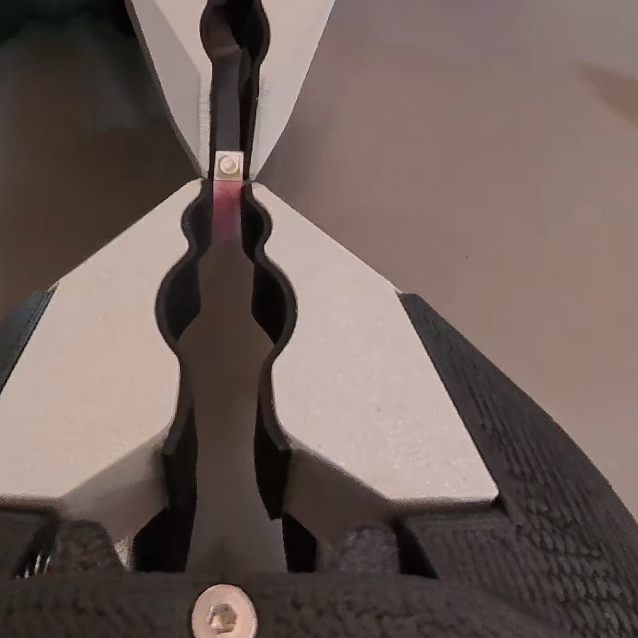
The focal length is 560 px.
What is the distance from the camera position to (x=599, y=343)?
200 millimetres

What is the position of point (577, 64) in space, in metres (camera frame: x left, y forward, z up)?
(-0.118, 0.264, 0.120)

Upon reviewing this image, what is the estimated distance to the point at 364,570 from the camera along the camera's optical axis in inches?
2.48

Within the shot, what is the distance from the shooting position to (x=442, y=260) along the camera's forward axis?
21.1cm

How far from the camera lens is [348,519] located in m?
0.073

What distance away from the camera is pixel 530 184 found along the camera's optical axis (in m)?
0.230

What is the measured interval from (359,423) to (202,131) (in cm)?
9.6

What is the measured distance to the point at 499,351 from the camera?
0.196 meters

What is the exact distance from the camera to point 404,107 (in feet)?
0.811

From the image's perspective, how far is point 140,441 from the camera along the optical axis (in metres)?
0.071

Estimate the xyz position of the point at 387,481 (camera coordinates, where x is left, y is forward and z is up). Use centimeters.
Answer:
(-0.7, 7.2, -1.8)

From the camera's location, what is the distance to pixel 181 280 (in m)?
0.099

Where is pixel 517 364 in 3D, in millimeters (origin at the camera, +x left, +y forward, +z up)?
(-61, 194, -12)
